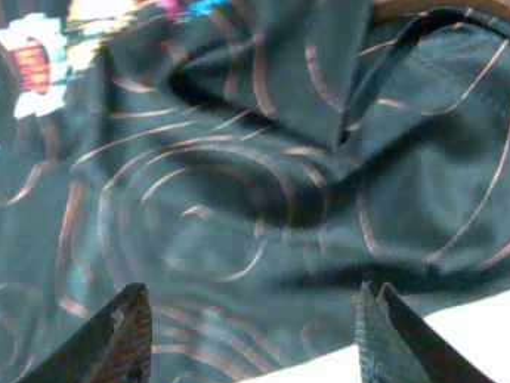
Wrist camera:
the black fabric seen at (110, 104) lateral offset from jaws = left by 0.063 metres
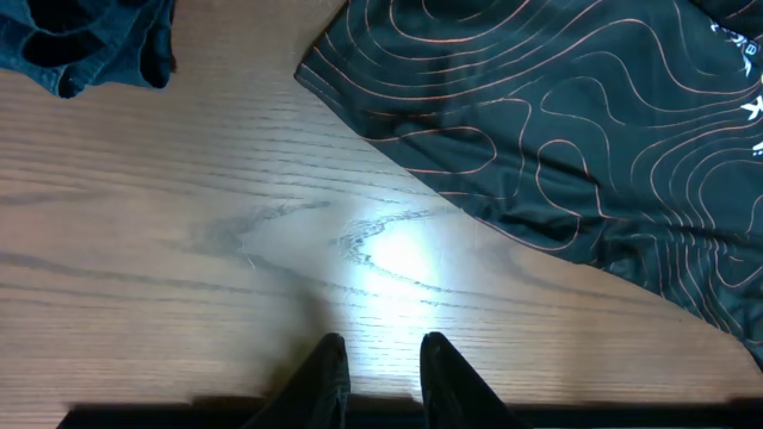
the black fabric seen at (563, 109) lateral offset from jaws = right by 0.115 metres
